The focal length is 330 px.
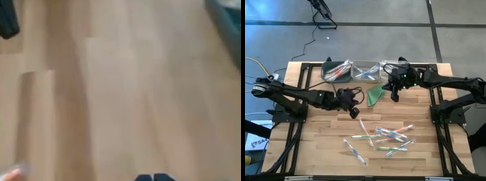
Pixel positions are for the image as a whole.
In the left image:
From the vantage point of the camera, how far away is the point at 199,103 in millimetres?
383

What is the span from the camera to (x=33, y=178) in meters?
0.34

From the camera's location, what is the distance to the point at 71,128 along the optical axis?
1.233 ft

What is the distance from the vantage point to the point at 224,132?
0.35 metres

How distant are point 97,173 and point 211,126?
0.442 feet

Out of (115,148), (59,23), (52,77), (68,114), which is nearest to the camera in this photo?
(115,148)

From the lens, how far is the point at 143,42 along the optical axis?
455 millimetres

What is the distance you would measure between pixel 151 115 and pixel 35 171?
141 millimetres

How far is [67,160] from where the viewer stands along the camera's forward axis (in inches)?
13.73

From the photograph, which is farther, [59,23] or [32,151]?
[59,23]

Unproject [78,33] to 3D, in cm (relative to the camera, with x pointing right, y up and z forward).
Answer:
(-5.9, 7.8, 47.7)

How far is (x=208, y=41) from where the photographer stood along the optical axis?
17.53 inches

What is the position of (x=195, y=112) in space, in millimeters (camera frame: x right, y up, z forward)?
(85, -25, 375)

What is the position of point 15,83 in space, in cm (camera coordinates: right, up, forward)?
(-13.3, 0.8, 42.6)

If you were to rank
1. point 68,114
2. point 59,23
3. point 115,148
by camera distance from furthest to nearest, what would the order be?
point 59,23, point 68,114, point 115,148

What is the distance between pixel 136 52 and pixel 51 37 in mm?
123

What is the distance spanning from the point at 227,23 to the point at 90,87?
180 millimetres

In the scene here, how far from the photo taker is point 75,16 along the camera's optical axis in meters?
0.50

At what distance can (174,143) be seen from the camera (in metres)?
0.35

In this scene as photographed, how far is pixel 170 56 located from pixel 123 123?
0.391 feet

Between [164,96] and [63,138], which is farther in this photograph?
[164,96]

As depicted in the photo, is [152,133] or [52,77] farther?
[52,77]
